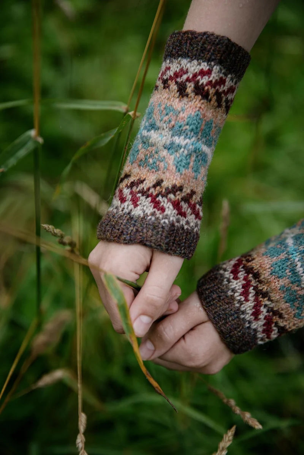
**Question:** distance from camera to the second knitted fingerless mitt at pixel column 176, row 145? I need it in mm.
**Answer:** 445 millimetres

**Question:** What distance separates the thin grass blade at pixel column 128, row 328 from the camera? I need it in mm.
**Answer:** 414 millimetres

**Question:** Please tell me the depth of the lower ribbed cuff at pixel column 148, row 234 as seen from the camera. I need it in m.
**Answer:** 0.434 metres

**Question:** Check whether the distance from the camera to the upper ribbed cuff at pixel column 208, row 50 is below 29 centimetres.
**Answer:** no

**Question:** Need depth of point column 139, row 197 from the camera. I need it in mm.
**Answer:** 447 millimetres

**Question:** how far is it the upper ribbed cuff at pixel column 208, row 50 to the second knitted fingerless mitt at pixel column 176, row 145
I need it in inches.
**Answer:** 3.2 inches

